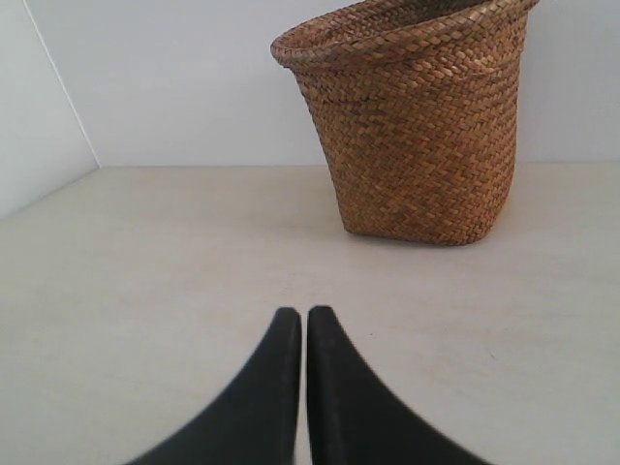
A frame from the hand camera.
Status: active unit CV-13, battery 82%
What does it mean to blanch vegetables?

Boil briefly, then cool in ice water

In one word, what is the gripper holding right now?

Nothing

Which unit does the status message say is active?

CV-13

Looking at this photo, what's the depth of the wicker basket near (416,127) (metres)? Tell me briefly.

Close to 0.436 meters.

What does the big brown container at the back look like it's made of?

Dried plant fibre, like wicker

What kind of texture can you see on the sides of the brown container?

A woven, criss-cross texture

